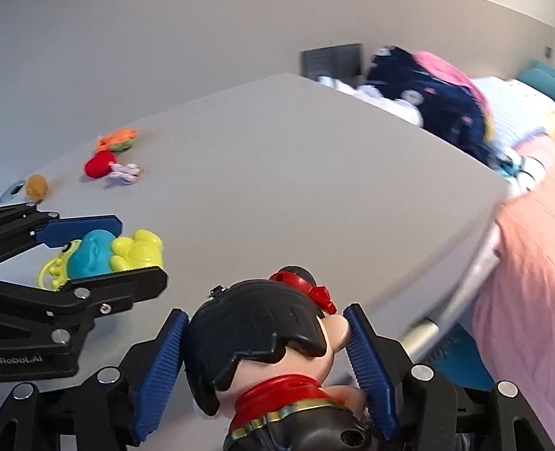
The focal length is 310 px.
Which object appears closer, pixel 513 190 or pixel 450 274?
pixel 450 274

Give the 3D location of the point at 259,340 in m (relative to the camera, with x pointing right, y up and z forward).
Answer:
(-0.005, -0.035, 0.090)

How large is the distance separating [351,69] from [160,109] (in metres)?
0.447

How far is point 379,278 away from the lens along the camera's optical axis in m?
0.222

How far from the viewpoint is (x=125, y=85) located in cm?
45.2

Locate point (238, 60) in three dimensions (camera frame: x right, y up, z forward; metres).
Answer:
(-0.072, 0.318, 0.534)

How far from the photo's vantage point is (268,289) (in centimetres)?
10.6

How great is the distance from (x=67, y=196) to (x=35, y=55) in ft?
0.842

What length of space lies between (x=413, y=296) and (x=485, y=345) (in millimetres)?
672

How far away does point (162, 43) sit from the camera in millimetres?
441

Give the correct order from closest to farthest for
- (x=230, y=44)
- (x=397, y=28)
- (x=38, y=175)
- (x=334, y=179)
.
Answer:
1. (x=334, y=179)
2. (x=38, y=175)
3. (x=230, y=44)
4. (x=397, y=28)

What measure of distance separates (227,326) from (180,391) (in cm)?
10.8

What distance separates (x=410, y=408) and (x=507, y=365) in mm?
864

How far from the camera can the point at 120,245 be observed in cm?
15.6

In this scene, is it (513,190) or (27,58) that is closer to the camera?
(27,58)

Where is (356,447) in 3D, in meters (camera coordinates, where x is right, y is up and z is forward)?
(0.022, -0.059, 0.066)

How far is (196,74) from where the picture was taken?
0.509 m

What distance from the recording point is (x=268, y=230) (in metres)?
0.268

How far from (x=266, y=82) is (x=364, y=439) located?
1.954ft

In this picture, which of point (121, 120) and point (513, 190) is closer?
point (121, 120)

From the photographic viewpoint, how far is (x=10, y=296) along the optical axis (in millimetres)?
88

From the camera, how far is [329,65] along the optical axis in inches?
24.85

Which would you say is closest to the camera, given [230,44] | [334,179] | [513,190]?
[334,179]
